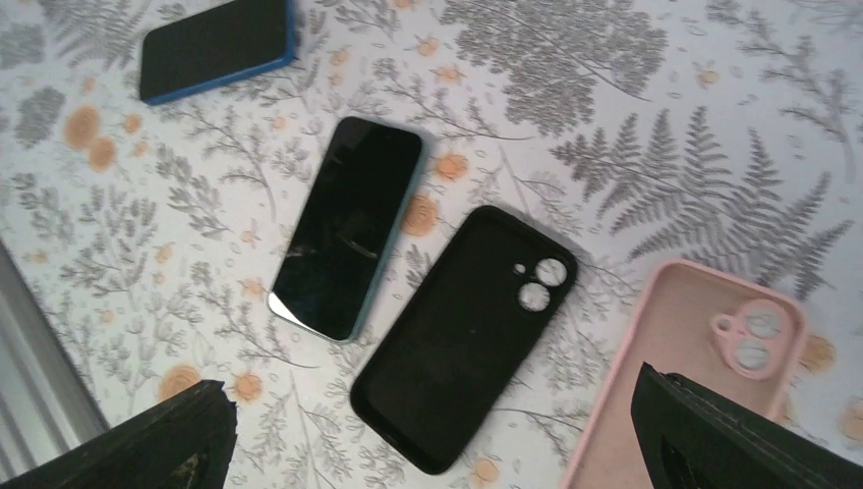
Along where the gripper points, the separation between its tips and the black phone case at (462, 336) is 5.7 inches.
The left-right offset of the black phone case at (462, 336) with respect to the end effector is 0.5 inches right.
